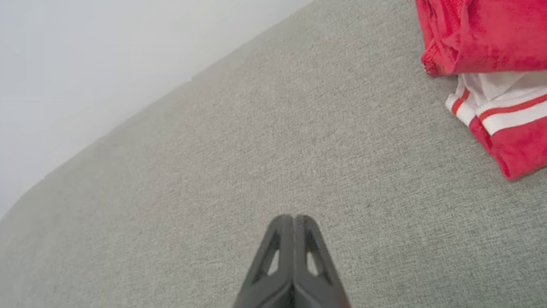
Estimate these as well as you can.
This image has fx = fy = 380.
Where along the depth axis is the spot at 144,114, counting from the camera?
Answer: 52 cm
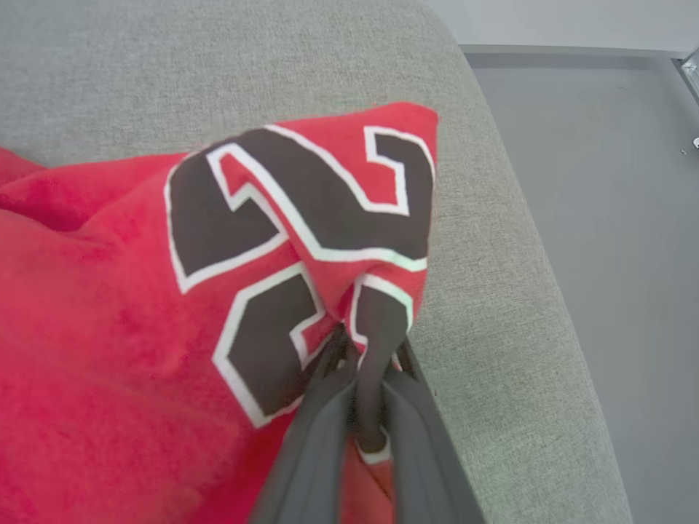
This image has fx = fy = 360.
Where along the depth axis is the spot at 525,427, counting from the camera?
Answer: 17 cm
